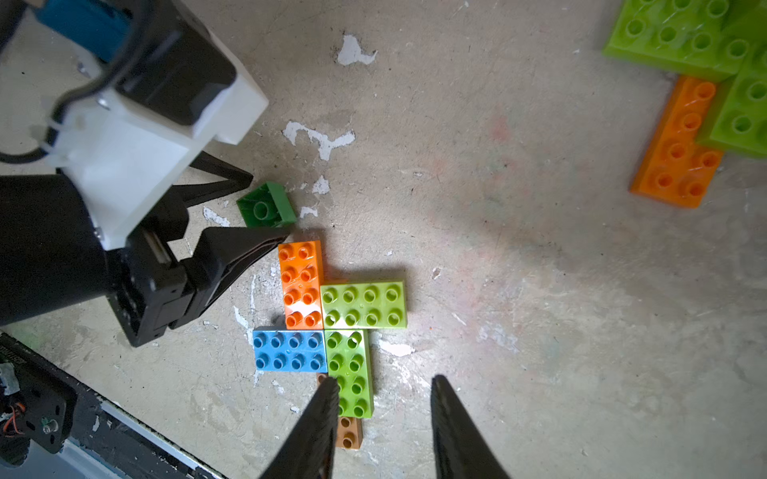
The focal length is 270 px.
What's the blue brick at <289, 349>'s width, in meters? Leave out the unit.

0.032

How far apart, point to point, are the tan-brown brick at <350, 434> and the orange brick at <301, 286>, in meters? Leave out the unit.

0.118

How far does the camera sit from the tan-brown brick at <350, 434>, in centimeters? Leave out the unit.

21.5

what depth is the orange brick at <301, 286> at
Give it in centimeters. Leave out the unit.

20.8

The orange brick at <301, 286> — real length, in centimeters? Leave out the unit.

6.2

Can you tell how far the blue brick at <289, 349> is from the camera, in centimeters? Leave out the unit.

21.5

